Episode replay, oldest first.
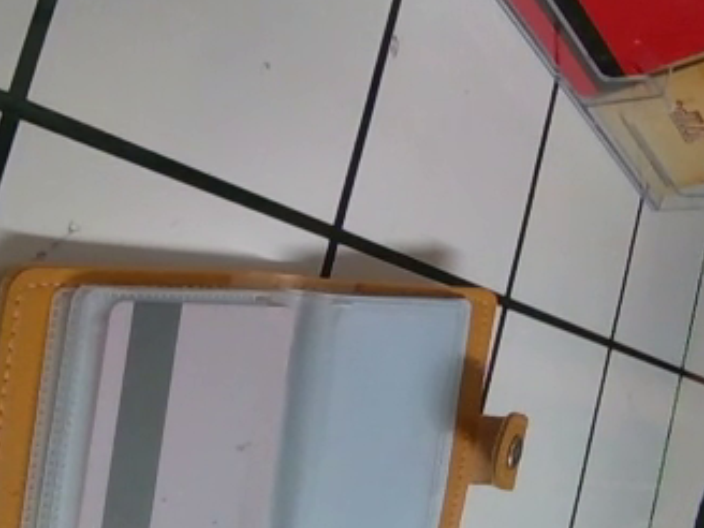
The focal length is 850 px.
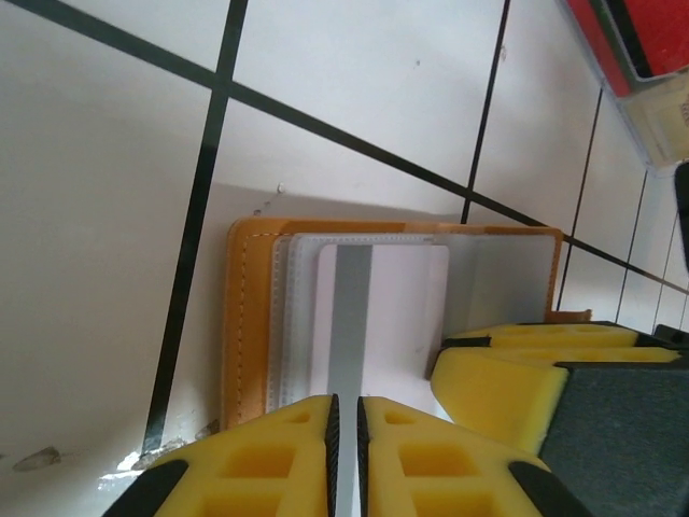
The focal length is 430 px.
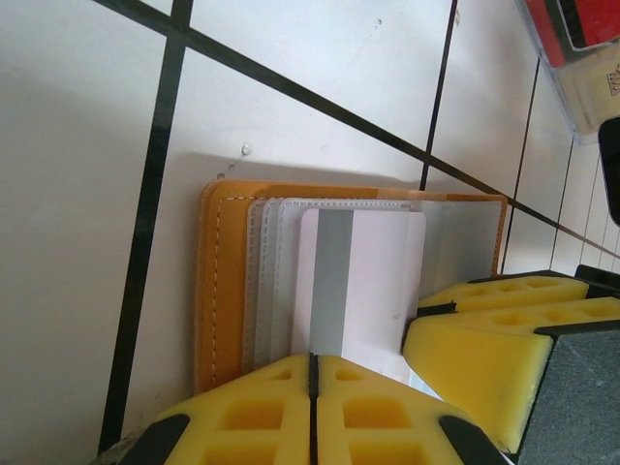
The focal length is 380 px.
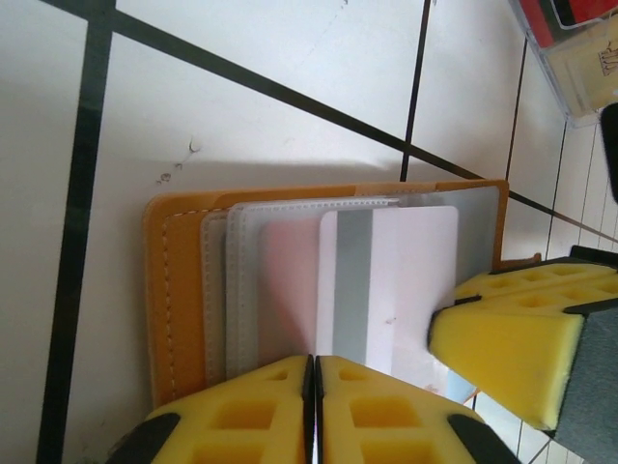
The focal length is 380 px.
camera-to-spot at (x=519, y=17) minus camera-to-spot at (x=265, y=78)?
9.9 cm.
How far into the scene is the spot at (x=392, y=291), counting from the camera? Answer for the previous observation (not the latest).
11.7 cm.
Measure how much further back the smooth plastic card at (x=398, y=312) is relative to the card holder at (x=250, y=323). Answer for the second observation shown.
2.4 cm.
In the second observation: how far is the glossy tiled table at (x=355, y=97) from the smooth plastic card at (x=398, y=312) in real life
6.2 cm.
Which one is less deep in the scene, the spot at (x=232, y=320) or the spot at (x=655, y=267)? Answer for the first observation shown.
The spot at (x=232, y=320).
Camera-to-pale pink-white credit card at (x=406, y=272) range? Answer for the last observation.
11.2 cm.
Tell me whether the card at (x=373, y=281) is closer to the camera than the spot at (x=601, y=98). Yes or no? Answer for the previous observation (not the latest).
Yes.
